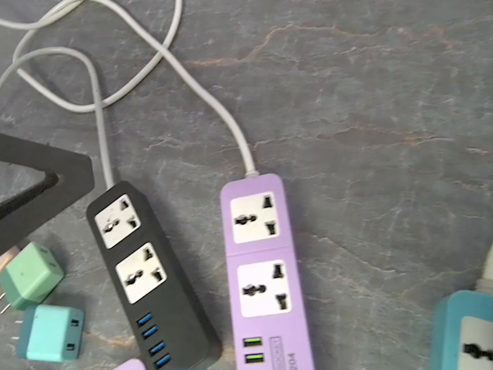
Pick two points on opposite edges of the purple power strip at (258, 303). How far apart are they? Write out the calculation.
True size ≈ 4.8 cm
Edge pixels: (231, 308), (301, 296)
Size in the image = √((301 − 231)² + (308 − 296)²) = 71 px
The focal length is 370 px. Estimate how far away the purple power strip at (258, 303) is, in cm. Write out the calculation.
Depth = focal length × true size ÷ size in the image = 370 × 4.8 ÷ 71 = 25.0 cm
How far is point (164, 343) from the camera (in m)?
0.268
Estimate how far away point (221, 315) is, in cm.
29.2
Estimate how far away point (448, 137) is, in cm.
28.3
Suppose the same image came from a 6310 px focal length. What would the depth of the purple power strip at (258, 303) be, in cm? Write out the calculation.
Depth = focal length × true size ÷ size in the image = 6310 × 4.8 ÷ 71 = 426.6 cm
